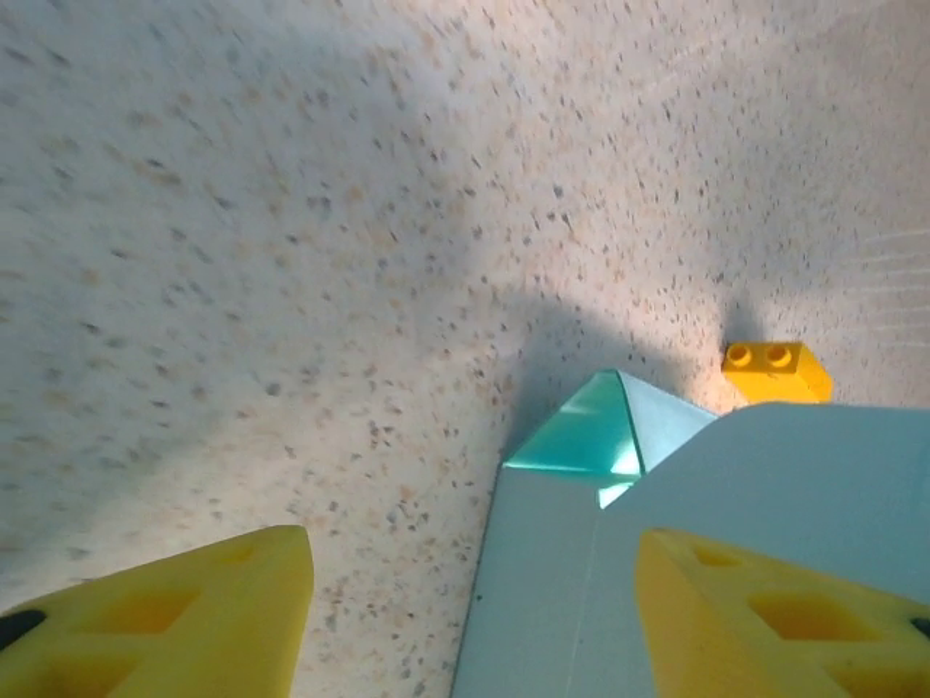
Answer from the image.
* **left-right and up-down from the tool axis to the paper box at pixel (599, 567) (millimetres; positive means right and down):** [30, 33]
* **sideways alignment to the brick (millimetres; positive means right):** 125
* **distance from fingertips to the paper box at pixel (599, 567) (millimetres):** 53
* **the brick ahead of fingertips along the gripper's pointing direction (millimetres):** 139
